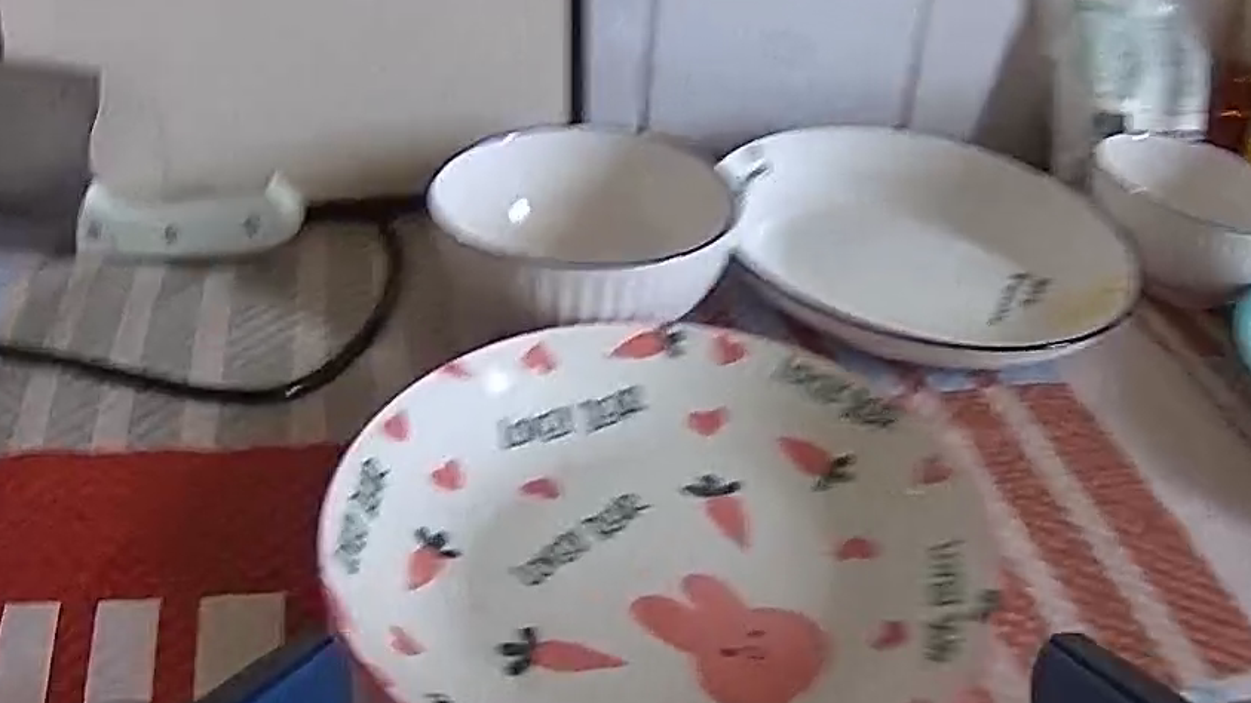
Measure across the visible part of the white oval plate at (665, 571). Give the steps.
True size ~ 19.2 cm
Opposite edges: (320, 558), (990, 584)
Apparent size = sqrt((990 - 320)**2 + (584 - 558)**2) = 671 px
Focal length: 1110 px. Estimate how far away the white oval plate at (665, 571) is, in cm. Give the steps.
Depth = focal length * true size / apparent size = 1110 * 19.2 / 671 = 31.8 cm
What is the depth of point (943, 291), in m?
0.489
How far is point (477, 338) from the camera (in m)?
0.438
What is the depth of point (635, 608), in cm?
32.4
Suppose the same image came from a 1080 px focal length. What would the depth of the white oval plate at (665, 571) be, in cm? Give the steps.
Depth = focal length * true size / apparent size = 1080 * 19.2 / 671 = 30.9 cm
